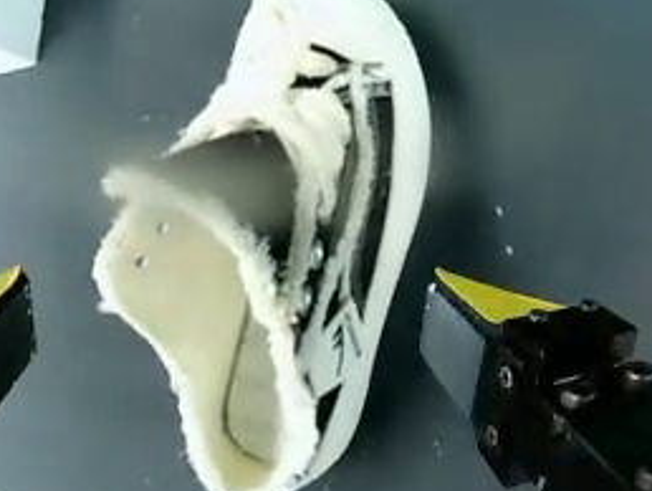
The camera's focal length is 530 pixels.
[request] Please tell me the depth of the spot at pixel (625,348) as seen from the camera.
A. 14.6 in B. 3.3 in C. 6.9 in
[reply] B
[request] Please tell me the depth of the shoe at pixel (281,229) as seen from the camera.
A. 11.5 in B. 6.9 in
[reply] B
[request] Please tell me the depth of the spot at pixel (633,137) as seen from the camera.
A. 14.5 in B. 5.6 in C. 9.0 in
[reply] C
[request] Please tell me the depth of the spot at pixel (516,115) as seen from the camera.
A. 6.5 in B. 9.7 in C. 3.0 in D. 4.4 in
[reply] B
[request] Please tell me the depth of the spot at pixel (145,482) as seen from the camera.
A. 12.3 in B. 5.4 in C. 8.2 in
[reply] A
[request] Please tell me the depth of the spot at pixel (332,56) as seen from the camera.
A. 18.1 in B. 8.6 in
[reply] B
